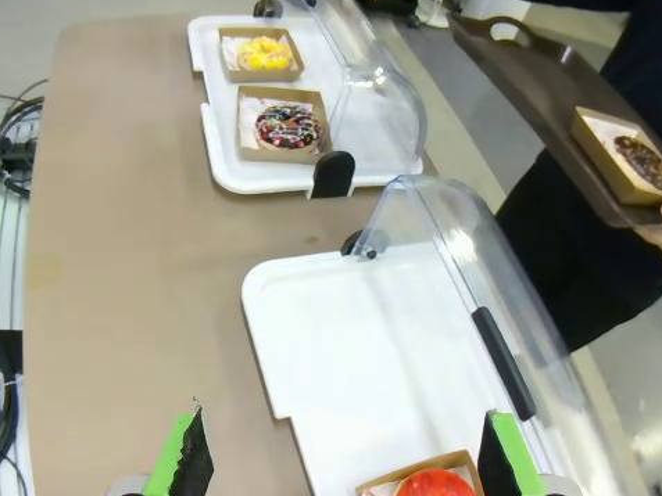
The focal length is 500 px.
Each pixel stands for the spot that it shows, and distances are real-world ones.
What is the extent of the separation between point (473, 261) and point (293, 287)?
0.744 feet

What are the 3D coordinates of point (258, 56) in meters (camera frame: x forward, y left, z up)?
(0.796, 0.120, 0.322)

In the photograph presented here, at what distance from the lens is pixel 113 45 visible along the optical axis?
0.806 metres

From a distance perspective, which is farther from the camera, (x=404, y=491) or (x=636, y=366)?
(x=636, y=366)

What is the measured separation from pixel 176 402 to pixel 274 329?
0.131 meters

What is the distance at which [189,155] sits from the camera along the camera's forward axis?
67.8 centimetres

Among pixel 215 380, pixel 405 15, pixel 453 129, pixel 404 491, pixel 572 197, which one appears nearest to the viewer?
pixel 404 491

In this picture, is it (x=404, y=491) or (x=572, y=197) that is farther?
(x=572, y=197)

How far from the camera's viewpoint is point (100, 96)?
0.719 meters

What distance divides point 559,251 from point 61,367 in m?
0.735

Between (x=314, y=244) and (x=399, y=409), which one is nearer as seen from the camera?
(x=399, y=409)

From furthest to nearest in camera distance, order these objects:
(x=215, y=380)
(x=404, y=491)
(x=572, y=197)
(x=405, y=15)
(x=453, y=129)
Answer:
1. (x=405, y=15)
2. (x=453, y=129)
3. (x=572, y=197)
4. (x=215, y=380)
5. (x=404, y=491)

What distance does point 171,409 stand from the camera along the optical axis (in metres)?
0.470

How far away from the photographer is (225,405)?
0.486m

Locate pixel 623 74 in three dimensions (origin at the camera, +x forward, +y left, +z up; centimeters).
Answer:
(60.2, -41.2, 25.4)

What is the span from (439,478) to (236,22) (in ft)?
2.720

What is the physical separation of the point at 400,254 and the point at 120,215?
35.7 centimetres

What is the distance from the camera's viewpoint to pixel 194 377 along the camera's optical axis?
495 mm

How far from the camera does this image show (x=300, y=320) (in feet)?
1.821

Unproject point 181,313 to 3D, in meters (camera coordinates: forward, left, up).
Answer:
(0.535, 0.165, -0.071)

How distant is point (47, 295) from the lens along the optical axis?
1.665 ft

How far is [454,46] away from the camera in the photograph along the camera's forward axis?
3023mm

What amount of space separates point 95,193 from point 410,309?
0.429 meters
